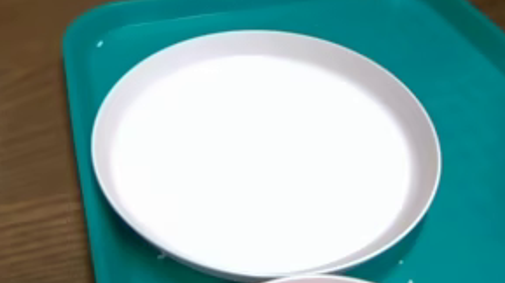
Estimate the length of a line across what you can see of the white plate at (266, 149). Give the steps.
True size ≈ 18.1 cm
Edge pixels: (93, 156), (439, 156)
Size in pixels = 439 - 93 = 346 px
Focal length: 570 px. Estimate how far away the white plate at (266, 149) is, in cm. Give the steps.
Depth = focal length · true size / size in pixels = 570 · 18.1 / 346 = 29.8 cm
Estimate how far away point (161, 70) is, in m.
0.351
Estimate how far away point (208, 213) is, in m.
0.285
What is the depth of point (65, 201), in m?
0.295
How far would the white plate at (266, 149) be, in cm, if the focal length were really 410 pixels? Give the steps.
Depth = focal length · true size / size in pixels = 410 · 18.1 / 346 = 21.4 cm
